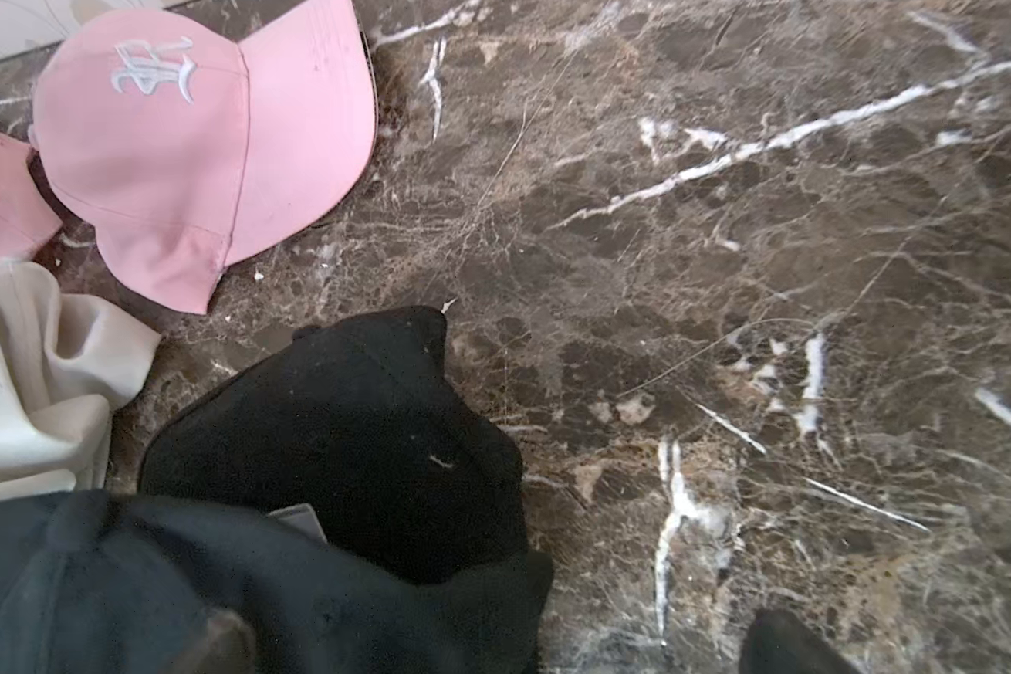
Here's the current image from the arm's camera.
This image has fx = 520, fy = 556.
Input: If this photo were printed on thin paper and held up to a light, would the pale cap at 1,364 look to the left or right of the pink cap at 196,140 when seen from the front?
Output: Left
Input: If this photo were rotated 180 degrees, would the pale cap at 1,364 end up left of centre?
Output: No
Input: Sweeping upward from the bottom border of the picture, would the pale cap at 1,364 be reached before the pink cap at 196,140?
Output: Yes
